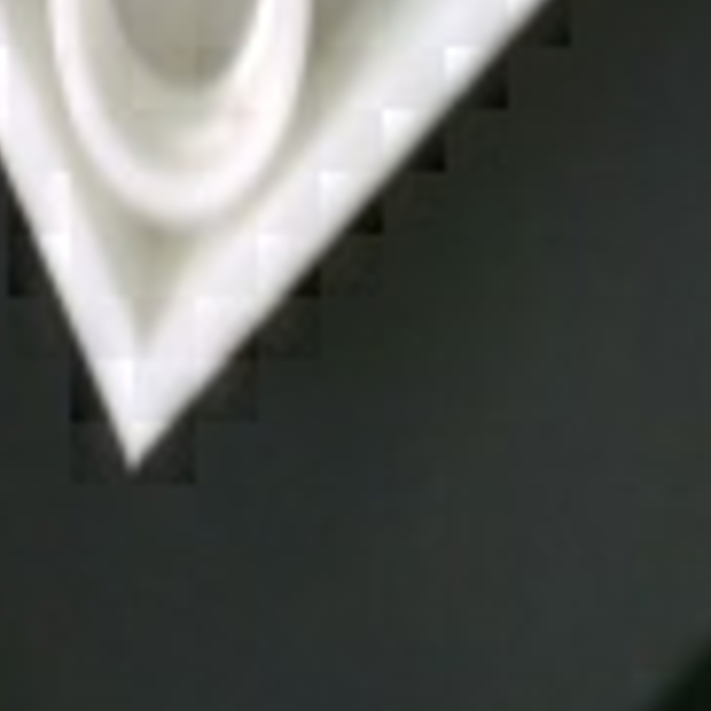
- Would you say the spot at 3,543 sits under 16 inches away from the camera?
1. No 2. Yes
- 2. Yes
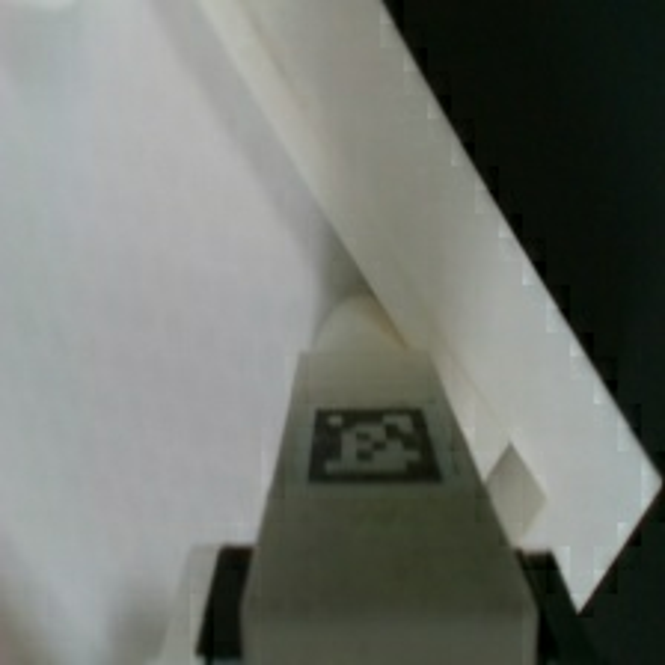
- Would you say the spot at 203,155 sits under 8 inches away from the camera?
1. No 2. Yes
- 2. Yes
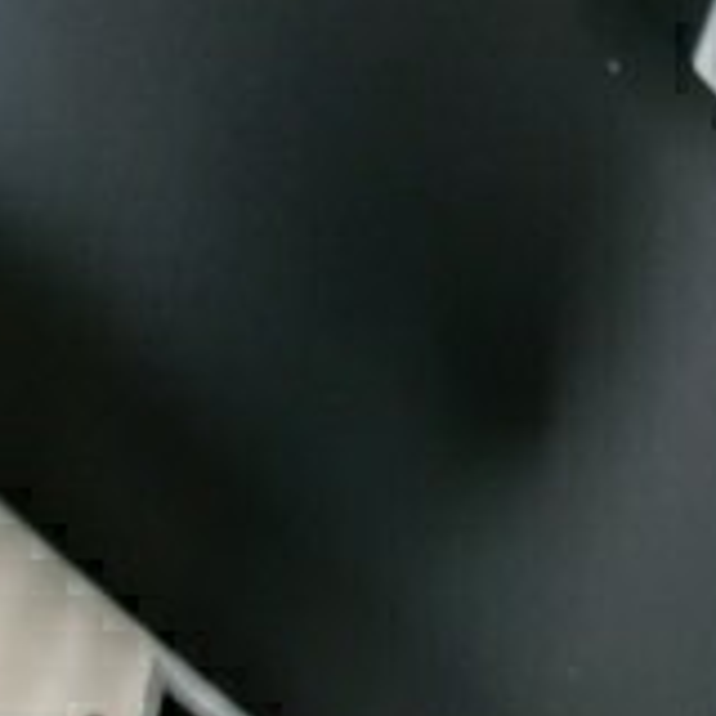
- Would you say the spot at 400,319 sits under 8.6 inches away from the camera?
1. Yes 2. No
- 1. Yes
